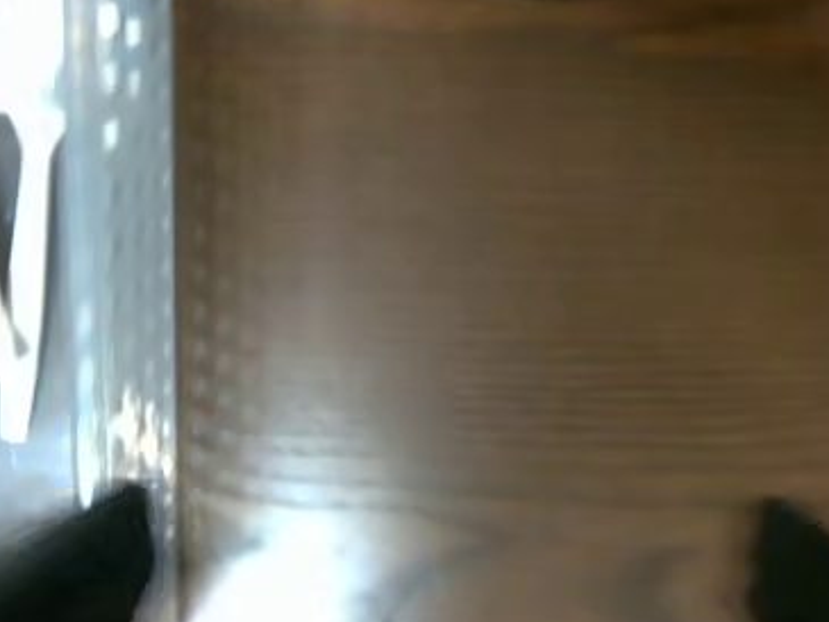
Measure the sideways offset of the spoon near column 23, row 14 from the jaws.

13.2 cm to the left

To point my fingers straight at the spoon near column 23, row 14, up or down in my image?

up

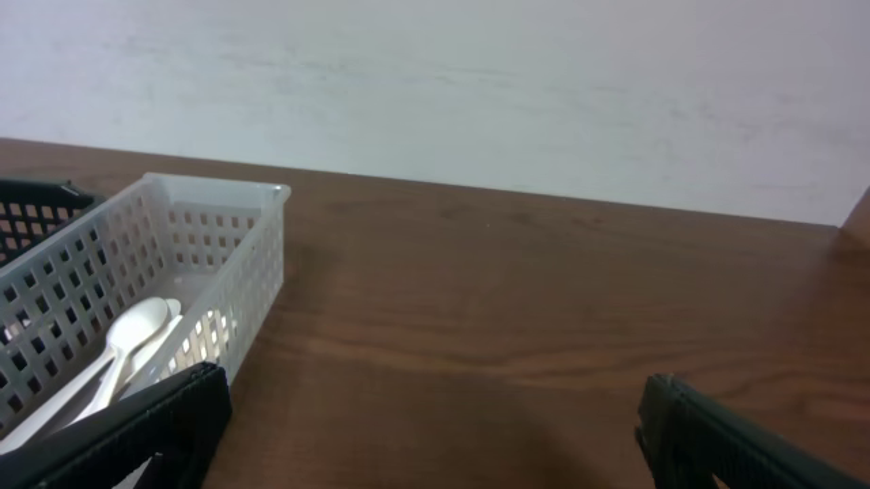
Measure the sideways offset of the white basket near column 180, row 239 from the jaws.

21.9 cm to the left

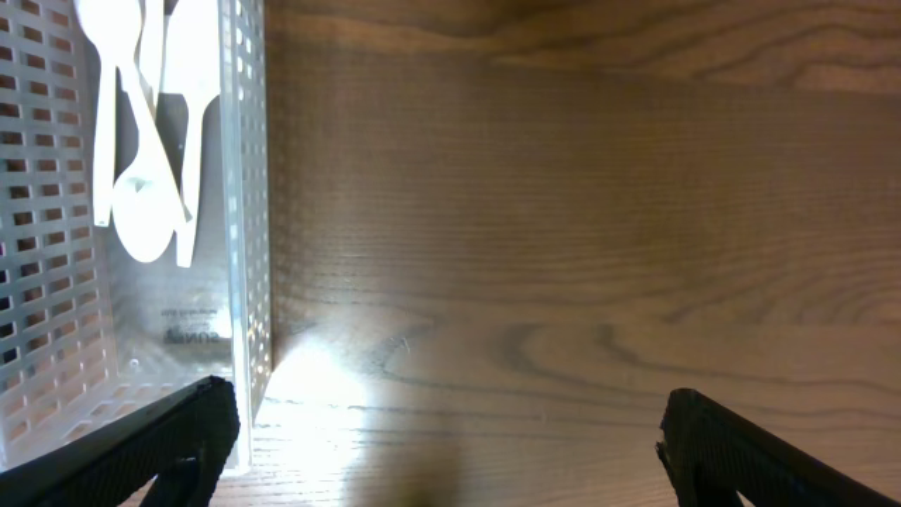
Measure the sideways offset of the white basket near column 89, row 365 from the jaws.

22.8 cm to the left

